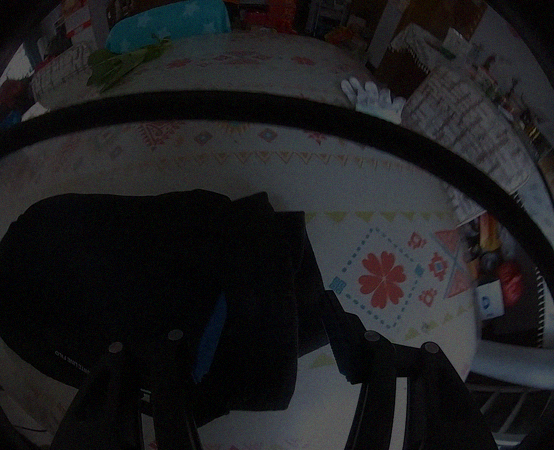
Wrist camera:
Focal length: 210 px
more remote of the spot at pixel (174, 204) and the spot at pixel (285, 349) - The spot at pixel (174, 204)
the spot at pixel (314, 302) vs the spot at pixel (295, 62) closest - The spot at pixel (314, 302)
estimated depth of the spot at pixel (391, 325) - 16.2 cm
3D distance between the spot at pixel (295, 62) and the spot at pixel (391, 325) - 46.7 cm
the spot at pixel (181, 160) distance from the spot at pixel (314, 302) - 18.8 cm
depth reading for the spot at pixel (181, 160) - 20.0 cm
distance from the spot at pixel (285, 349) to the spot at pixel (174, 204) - 12.5 cm
